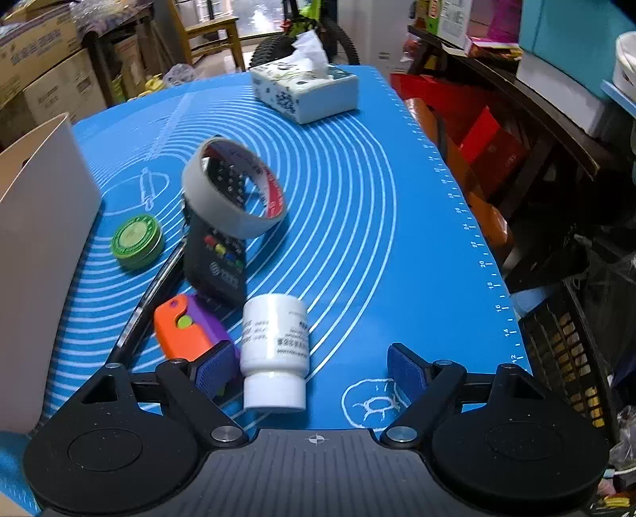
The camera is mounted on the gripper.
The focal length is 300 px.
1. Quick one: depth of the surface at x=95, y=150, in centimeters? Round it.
Around 35 cm.
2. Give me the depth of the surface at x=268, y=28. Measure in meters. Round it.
Around 2.18 m.
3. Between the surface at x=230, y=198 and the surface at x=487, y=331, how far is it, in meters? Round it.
Around 0.22 m.
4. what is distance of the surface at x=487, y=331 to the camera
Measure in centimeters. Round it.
Around 18 cm.
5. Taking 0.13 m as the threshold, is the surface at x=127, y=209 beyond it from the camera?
Yes.
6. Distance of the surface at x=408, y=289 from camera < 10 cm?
No.
